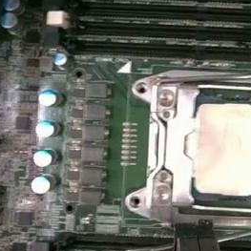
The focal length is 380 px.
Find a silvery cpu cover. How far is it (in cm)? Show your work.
Position in the image: (173, 145)
Edge pixels: (230, 74), (230, 226)
Span in pixels = 226 - 74 = 152 px
Physical span ≈ 7.4 cm
Distance = focal length · physical span / span in pixels = 380 · 7.4 / 152 = 18.5 cm
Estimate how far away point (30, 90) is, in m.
0.190
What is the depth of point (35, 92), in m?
0.190
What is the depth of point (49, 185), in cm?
17.8
